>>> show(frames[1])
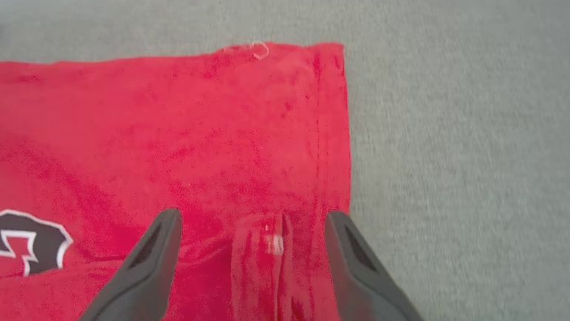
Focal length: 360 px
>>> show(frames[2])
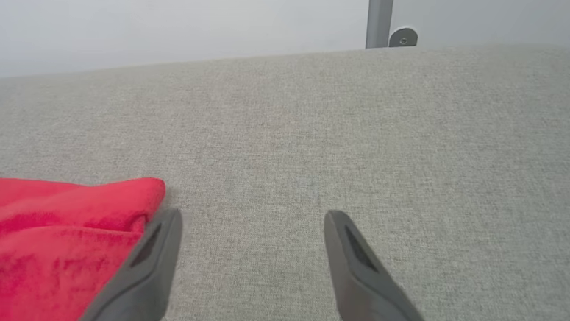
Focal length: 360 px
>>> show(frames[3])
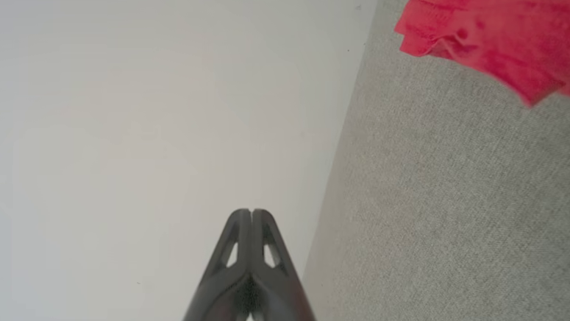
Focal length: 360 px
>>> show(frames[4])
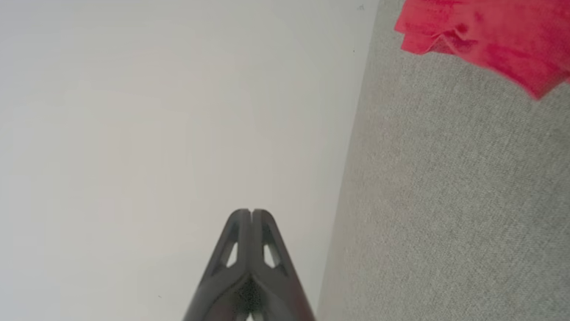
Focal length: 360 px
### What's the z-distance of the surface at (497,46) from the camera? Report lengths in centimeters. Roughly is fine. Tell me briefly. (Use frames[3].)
13 centimetres or so.

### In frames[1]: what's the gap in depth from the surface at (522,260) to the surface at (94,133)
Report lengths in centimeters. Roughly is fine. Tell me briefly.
3 centimetres more distance.

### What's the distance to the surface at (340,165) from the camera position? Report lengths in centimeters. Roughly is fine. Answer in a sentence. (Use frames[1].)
The depth is 21 centimetres.

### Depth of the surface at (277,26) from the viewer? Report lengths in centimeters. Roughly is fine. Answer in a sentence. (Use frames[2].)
I'd estimate 57 centimetres.

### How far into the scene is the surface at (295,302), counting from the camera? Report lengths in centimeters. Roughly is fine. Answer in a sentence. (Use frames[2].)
It's 20 centimetres away.

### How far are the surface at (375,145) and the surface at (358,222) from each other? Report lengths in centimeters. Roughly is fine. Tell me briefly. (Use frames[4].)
8 centimetres or so.

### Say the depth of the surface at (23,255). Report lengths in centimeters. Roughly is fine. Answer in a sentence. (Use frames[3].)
It's roughly 69 centimetres from the lens.

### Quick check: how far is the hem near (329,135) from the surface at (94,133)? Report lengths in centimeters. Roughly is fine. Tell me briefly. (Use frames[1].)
15 centimetres or so.

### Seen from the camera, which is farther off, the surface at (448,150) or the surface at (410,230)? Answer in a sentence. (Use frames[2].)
That would be the surface at (448,150).

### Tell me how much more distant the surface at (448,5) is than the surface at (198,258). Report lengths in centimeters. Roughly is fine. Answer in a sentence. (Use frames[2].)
My estimate is 40 centimetres.

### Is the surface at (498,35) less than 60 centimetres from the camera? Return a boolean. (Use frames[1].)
True

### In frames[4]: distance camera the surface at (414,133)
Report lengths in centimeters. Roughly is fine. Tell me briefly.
27 centimetres or so.

